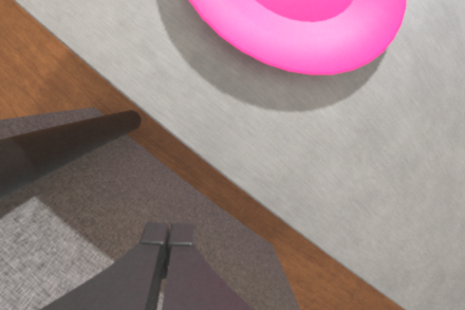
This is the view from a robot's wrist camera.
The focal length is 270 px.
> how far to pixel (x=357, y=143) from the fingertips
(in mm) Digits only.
216
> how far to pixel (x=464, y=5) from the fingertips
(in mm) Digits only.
429
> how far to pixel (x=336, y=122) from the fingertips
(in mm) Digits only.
199
